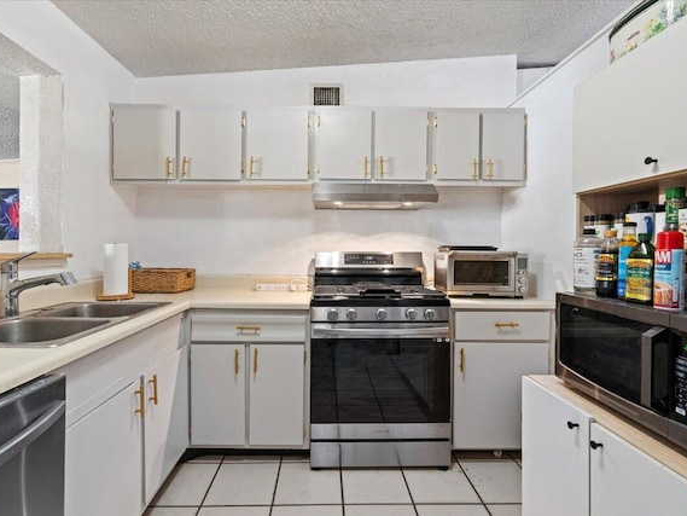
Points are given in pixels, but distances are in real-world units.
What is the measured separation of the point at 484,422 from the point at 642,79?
5.88 ft

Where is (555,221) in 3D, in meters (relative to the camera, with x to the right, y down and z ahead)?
(1.20, -0.20, 2.35)

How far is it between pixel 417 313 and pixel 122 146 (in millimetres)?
2068

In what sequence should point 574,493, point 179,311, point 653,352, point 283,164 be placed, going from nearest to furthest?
point 653,352
point 574,493
point 179,311
point 283,164

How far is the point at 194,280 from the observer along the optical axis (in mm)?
2832

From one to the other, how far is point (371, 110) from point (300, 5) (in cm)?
72

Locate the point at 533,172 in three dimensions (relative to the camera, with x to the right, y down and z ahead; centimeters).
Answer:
(118, -53, 259)

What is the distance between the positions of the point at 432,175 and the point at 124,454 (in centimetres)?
218

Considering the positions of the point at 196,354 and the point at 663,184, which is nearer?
the point at 663,184

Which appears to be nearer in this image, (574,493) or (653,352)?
(653,352)

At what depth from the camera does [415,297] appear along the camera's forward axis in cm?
224

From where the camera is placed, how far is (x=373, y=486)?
207cm

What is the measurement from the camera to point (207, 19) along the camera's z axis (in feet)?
7.15

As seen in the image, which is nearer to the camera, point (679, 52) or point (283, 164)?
point (679, 52)

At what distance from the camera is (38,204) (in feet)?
6.63

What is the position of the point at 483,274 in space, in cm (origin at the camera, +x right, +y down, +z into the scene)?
(84, 10, 250)

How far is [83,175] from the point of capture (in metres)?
2.26

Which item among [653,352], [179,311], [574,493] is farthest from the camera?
[179,311]

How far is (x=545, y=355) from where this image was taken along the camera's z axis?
2.32m

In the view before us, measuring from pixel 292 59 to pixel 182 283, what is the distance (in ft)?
5.42

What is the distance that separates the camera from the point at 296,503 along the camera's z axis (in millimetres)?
1918

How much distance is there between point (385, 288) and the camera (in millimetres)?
2476

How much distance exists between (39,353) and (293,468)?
154 cm
